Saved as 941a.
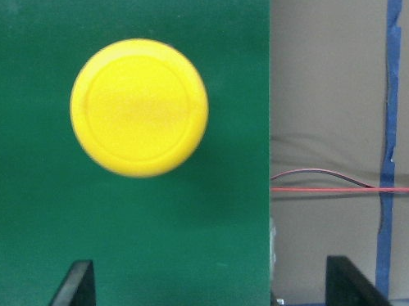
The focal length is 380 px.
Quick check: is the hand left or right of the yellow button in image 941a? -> Right
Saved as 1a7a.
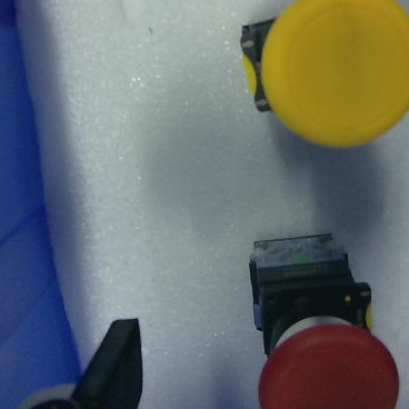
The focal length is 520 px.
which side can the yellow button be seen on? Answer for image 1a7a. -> Right
